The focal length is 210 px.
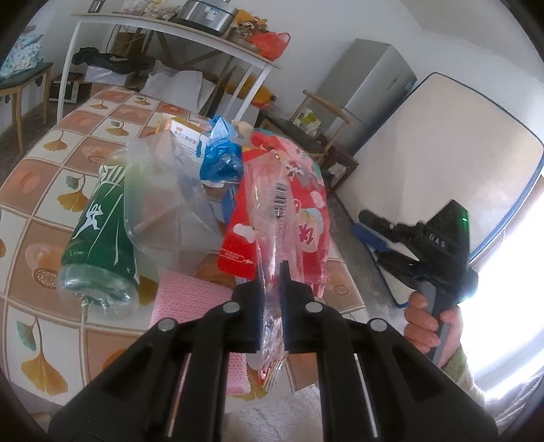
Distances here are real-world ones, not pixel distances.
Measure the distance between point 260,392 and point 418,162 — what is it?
73.23 inches

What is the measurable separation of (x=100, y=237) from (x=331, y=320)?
0.494 feet

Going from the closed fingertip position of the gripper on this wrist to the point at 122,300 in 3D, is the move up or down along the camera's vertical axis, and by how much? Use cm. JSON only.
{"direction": "down", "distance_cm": 2.5}

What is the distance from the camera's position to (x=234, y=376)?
12.6 cm

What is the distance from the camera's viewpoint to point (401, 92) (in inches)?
64.37

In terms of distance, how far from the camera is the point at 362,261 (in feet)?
4.76

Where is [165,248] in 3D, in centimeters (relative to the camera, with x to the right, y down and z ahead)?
(-8.7, 2.5, 15.2)

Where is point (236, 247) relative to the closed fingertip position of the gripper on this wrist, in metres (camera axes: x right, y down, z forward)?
(-0.025, -0.014, 0.010)

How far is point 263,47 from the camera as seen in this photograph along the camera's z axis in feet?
2.99

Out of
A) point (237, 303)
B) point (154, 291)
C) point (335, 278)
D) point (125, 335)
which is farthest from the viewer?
point (335, 278)

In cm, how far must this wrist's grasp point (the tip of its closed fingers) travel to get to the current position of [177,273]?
9.7

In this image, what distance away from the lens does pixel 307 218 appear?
0.791 feet

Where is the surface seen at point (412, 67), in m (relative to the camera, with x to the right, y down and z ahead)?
(1.516, -1.630, 1.448)

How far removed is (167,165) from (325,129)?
2008mm

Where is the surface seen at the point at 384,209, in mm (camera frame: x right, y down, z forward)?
(934, -64, 1579)

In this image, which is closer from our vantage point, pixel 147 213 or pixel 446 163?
pixel 147 213

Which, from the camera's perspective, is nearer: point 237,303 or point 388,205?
point 237,303

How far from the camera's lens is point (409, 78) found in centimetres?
151.2

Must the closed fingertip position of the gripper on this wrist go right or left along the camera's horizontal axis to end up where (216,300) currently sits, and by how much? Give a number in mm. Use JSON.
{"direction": "left", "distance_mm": 50}

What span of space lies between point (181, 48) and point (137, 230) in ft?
7.26

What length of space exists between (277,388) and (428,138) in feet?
6.51

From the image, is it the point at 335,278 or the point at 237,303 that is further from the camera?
the point at 335,278

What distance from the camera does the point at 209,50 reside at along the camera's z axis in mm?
1464

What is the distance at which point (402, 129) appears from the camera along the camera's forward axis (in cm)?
158.4

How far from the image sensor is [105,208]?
12.7cm

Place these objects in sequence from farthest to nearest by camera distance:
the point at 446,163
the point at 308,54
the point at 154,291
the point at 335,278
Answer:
the point at 308,54 > the point at 446,163 > the point at 335,278 > the point at 154,291

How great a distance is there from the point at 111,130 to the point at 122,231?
12.00 inches
